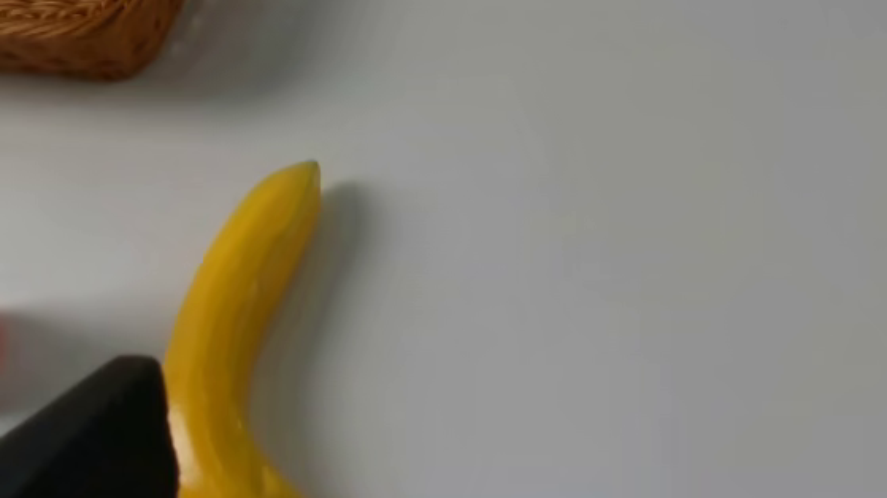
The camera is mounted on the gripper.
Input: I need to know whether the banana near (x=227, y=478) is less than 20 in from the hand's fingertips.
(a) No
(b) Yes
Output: b
